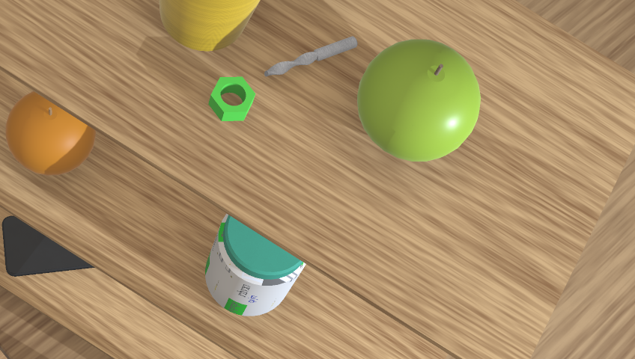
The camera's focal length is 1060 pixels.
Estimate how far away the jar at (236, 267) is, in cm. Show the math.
Actual size ≈ 7.5 cm
Endpoints: (210, 251), (284, 298)
Size in pixels = √((284 - 210)² + (298 - 251)²) = 88 px
Distance = focal length × actual size / size in pixels = 1060 × 7.5 / 88 = 90.3 cm
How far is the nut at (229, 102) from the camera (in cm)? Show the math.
Actual size ≈ 3.2 cm
Endpoints: (221, 119), (242, 77)
Size in pixels = √((242 - 221)² + (119 - 77)²) = 47 px
Distance = focal length × actual size / size in pixels = 1060 × 3.2 / 47 = 72.2 cm
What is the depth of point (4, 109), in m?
0.957
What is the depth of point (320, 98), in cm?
71.6
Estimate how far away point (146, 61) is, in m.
0.699
